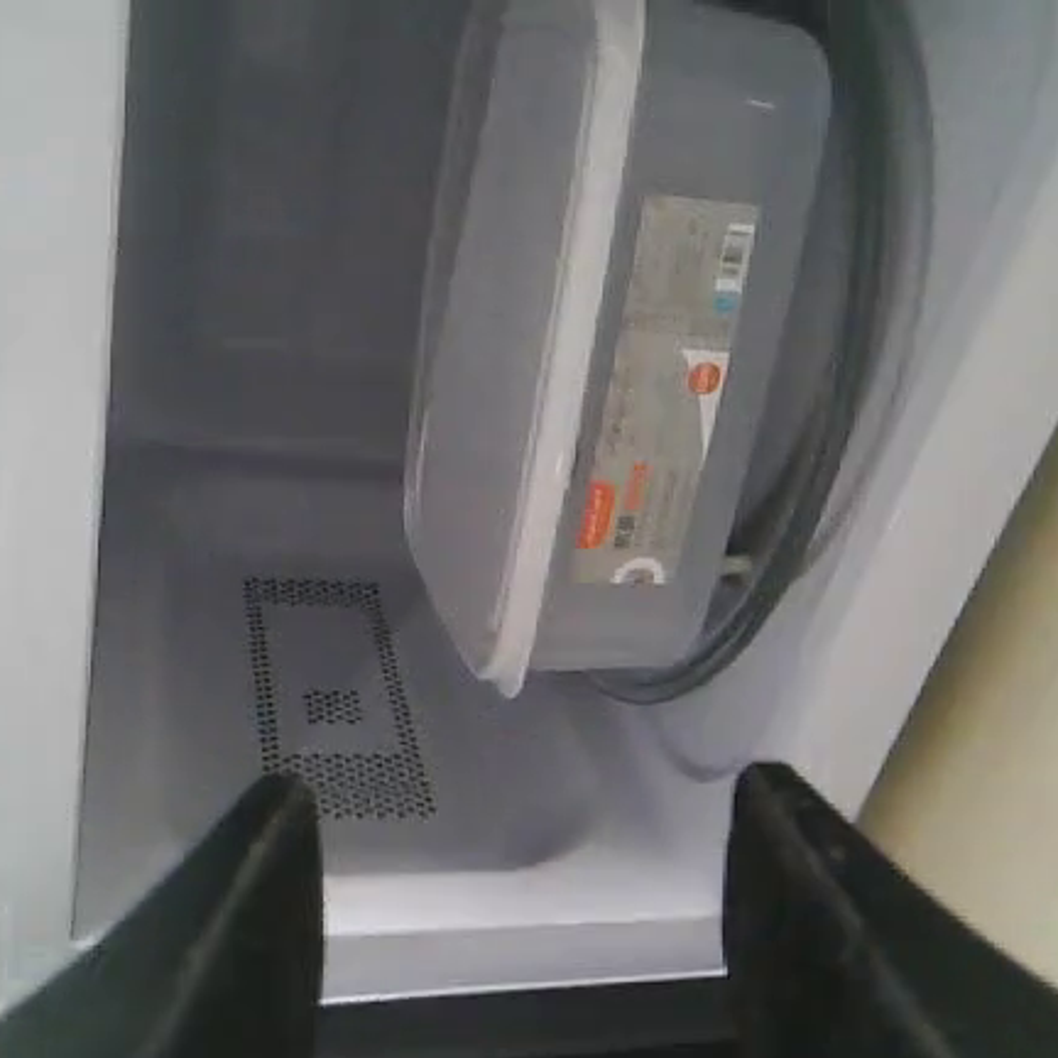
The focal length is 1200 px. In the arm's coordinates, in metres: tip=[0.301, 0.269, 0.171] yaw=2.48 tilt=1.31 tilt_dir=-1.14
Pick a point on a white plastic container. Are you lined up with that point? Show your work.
White plastic container: pixel (591, 322)
Going straight down, the gripper lands: right of the image
Gap right in the image ~ -0.144 m
Gap up in the image ~ 0.102 m
Image right, in the arm's axes = (cos(yaw), sin(yaw)) = (cos(2.48), sin(2.48)) = (-0.789, 0.614)
Image up, in the arm's axes = (-sin(yaw), cos(yaw)) = (-0.614, -0.789)
Move = gap right * image right + gap up * image up = -0.144 * (-0.789, 0.614) + 0.102 * (-0.614, -0.789) = (0.051, -0.169) m
New position = tip + move = (0.301, 0.269) + (0.051, -0.169) = (0.352, 0.100) m
Length of the move = sqrt(0.051**2 + (-0.169)**2) = 0.177 m
Lined up (within 0.02 m)? 0.177 >= 0.02, so no
